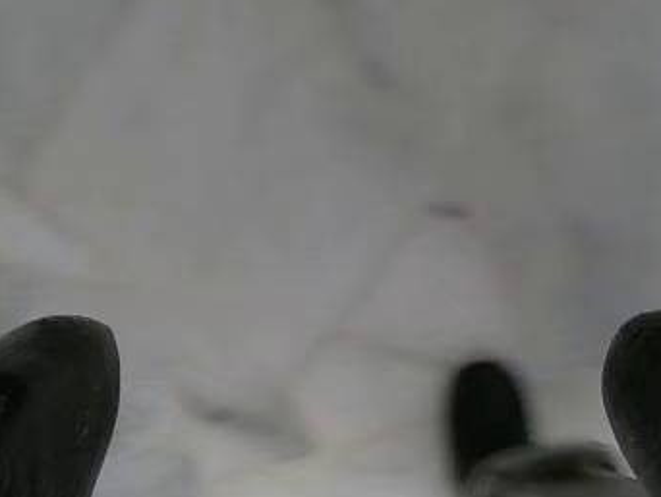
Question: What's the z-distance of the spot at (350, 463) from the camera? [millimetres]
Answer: 663 mm

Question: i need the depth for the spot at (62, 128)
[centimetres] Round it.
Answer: 78 cm

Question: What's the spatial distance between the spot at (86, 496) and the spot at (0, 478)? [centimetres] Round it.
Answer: 3 cm

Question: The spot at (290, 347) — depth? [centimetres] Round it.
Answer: 68 cm

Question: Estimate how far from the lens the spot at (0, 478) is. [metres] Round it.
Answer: 0.06 m

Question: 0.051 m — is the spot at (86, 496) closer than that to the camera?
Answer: no

